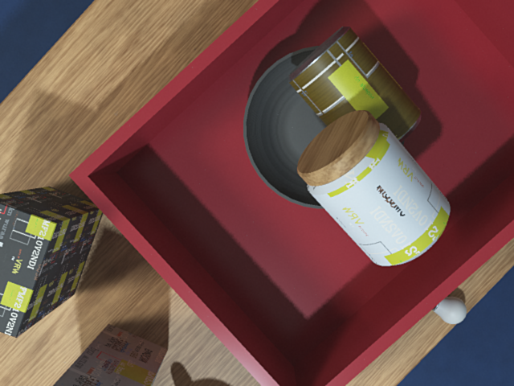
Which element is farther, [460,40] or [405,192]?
[460,40]

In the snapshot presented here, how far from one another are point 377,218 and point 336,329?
207mm

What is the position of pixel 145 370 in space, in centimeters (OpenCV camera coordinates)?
(-10.4, 16.6, 63.7)

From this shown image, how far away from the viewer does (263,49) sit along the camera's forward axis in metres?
0.698

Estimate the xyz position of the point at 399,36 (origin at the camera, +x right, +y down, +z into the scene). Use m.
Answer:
(0.146, -0.160, 0.696)

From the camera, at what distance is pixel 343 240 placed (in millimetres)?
709

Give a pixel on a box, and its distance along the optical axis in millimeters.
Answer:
[41,252], 543 millimeters

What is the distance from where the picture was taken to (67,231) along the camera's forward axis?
0.588 meters

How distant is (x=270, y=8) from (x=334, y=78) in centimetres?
8.1

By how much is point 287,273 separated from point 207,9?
0.940 feet

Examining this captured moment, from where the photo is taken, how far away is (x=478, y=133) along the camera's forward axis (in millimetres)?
702

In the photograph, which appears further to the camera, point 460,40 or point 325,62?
point 460,40

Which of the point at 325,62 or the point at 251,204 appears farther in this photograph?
the point at 251,204

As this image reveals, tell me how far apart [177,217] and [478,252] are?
0.301 metres

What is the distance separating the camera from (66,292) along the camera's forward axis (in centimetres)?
67.2

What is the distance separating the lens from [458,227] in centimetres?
69.0

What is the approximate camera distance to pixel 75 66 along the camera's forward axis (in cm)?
70.4

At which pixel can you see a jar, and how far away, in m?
(374, 189), 0.534 m

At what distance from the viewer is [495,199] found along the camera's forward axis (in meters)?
0.674
